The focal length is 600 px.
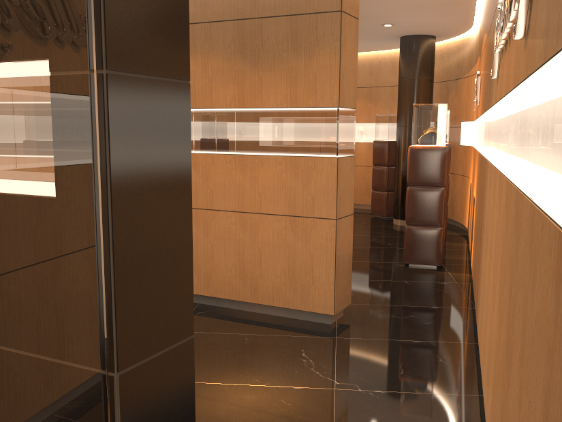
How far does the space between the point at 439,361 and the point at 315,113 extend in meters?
2.20

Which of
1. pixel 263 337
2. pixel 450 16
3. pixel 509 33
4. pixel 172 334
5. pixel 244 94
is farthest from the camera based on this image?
pixel 450 16

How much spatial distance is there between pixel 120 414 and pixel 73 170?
29.7 inches

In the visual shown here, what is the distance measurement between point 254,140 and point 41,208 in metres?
3.90

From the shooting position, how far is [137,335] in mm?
1859

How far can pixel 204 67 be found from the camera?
5.46m

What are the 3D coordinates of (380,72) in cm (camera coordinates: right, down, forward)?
(207, -287, 1265)

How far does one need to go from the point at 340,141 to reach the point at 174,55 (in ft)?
10.4

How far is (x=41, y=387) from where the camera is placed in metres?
1.50

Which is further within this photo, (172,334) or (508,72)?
(508,72)

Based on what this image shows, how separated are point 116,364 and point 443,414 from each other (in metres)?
2.41

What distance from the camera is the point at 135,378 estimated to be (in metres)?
1.86

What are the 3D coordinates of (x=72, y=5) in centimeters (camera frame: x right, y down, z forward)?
(-53, -52, 157)

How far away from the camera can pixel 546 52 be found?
1.69 metres

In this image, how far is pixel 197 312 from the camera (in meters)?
5.55

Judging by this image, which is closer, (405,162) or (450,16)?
(450,16)

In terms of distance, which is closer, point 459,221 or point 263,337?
point 263,337

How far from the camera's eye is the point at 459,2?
7823 millimetres

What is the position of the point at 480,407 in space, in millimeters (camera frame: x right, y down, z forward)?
(1221, 1200, 3650)

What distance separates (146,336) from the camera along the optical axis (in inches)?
74.8

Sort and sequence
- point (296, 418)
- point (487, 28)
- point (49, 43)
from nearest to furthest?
1. point (49, 43)
2. point (296, 418)
3. point (487, 28)

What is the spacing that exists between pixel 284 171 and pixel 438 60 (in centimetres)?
727

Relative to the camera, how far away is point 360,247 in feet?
28.7
